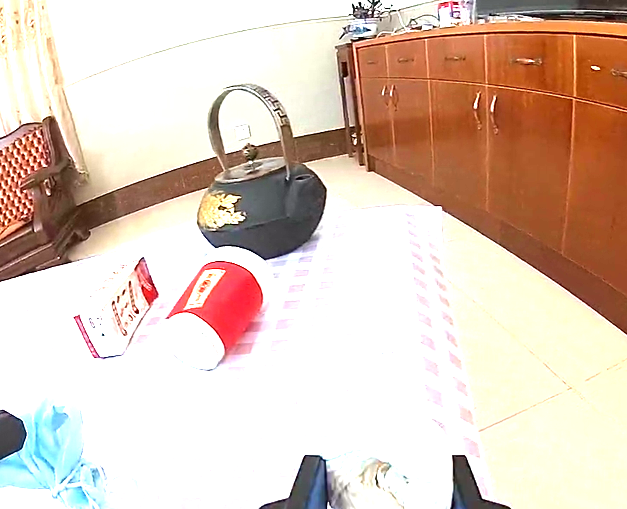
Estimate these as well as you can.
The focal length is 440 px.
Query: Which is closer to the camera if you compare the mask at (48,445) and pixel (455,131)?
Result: The mask at (48,445).
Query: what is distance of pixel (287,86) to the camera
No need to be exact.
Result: 2.7 meters.
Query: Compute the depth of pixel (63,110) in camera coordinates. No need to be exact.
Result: 2.3 meters.
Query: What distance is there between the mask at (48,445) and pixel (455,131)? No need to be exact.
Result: 1.6 meters.
